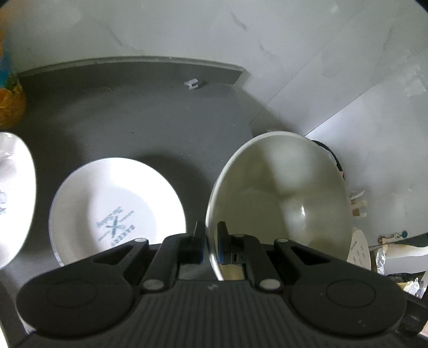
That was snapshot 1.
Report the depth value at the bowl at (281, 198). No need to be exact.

204 millimeters

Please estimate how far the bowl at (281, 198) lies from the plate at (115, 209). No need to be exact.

204 millimeters

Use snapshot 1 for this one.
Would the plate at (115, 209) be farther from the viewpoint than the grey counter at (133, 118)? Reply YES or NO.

NO

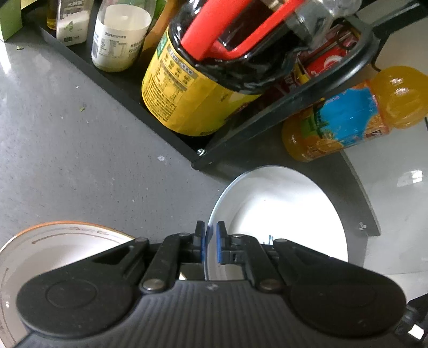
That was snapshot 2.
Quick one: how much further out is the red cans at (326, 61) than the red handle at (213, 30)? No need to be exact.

89 millimeters

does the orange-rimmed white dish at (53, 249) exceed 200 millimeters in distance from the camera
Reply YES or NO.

NO

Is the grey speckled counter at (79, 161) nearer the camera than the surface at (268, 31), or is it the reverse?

The surface at (268, 31)

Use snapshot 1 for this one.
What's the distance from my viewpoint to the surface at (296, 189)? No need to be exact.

194 millimeters

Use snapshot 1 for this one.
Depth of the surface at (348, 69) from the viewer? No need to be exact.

418 millimeters

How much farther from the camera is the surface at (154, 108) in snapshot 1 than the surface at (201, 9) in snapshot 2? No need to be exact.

237 millimeters

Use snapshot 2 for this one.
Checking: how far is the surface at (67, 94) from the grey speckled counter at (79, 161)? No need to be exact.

78 millimeters

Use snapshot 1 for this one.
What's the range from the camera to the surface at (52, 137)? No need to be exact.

236 millimeters

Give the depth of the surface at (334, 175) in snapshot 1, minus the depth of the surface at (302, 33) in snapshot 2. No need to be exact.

74 millimeters

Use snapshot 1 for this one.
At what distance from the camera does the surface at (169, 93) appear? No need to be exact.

343 millimeters

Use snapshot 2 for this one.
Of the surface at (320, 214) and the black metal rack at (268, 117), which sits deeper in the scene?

The surface at (320, 214)

